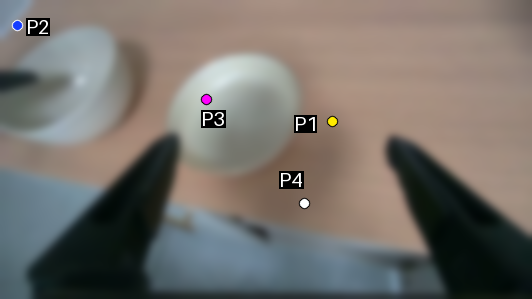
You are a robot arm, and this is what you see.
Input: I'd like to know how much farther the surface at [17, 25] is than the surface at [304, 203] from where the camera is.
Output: Approx. 26.2 centimetres
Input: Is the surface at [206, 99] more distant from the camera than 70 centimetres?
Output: Nope
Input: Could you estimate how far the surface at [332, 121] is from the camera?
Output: Approx. 26.6 centimetres
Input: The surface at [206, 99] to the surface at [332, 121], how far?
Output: Approx. 14.1 centimetres
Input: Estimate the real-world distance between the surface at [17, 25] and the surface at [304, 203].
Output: Approx. 61.4 centimetres
